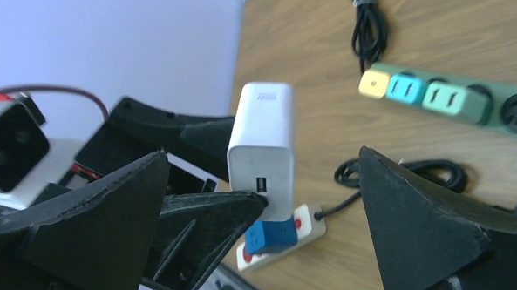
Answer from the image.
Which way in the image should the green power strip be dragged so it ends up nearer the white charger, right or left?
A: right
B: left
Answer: B
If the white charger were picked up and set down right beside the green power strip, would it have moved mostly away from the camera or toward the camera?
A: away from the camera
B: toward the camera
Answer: A
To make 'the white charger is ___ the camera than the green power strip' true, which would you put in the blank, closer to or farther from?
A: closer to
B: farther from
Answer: A
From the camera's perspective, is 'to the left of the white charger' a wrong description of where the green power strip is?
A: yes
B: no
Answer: A
